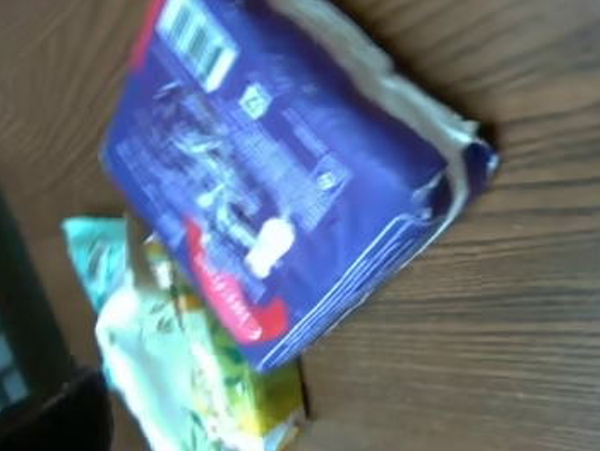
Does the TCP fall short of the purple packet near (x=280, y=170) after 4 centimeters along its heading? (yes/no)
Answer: Yes
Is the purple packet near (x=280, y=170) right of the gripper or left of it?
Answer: Left
